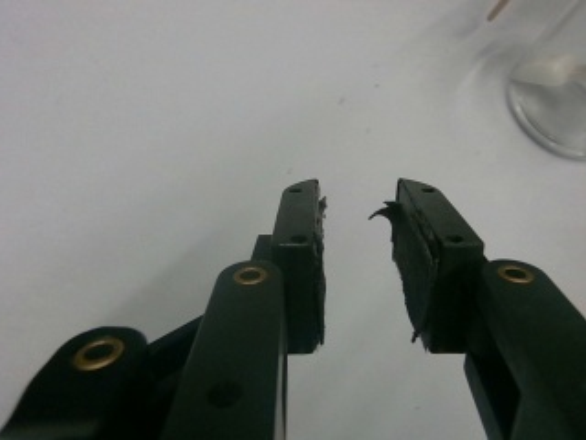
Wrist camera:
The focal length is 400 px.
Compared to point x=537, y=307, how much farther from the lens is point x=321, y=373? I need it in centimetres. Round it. About 10 centimetres
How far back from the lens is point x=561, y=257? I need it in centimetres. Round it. About 20 centimetres
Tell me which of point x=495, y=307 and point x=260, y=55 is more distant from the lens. Point x=260, y=55
